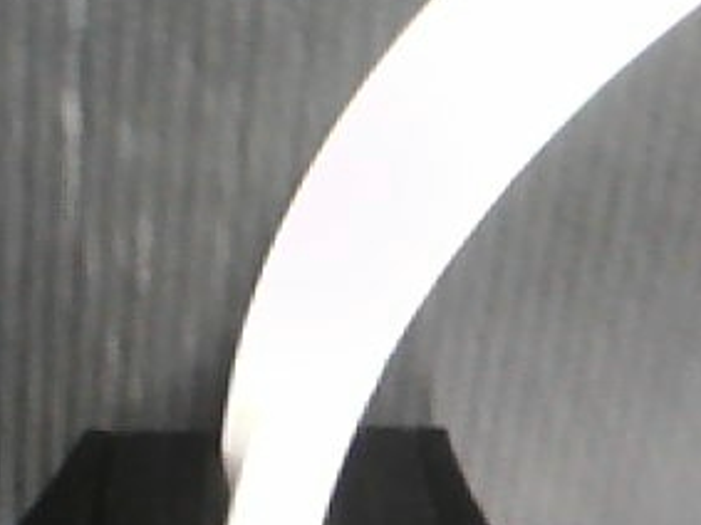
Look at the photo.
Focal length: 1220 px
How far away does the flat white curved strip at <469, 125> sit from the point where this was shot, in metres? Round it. Approximately 0.10 meters
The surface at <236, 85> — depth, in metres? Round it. Approximately 0.11 meters
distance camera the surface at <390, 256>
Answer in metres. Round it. Approximately 0.10 meters
